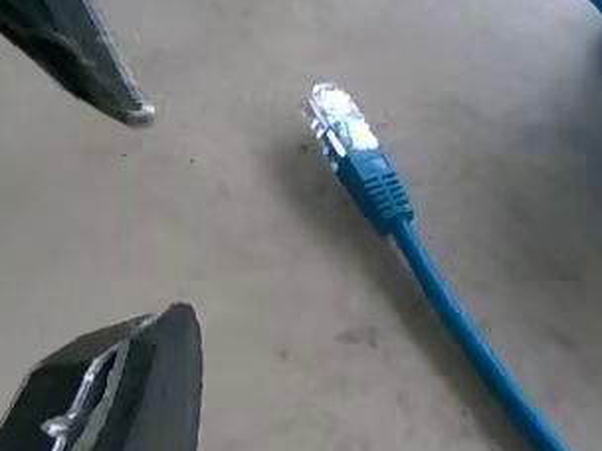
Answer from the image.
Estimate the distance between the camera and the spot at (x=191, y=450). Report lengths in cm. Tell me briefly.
Roughly 9.5 centimetres.

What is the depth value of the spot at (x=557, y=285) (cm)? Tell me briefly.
Approximately 18.5 centimetres.

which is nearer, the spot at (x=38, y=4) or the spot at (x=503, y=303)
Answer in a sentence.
The spot at (x=38, y=4) is the nearer one.

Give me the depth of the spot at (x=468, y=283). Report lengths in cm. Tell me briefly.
18.5 centimetres, roughly.

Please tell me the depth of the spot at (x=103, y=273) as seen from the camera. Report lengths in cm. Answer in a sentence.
It's roughly 18.3 centimetres from the lens.

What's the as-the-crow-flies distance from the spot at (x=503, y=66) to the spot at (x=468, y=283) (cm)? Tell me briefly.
7.3 centimetres

